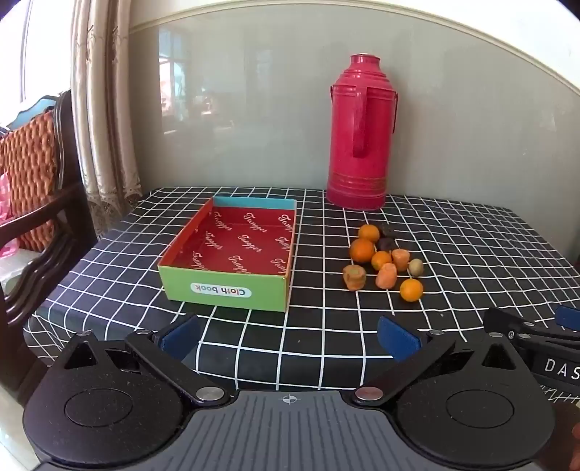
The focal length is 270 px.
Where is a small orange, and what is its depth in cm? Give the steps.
Position in the image: (361, 250)
Opposite edges: (349, 250), (374, 250)
Size in pixels = 374 - 349 = 25 px
Actual size: about 3.9 cm
Distance = focal length * actual size / size in pixels = 270 * 3.9 / 25 = 42.1 cm
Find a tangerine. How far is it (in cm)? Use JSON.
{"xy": [367, 231], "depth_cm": 45.1}
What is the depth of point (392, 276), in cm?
35.8
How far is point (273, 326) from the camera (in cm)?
30.7
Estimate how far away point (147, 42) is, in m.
0.528
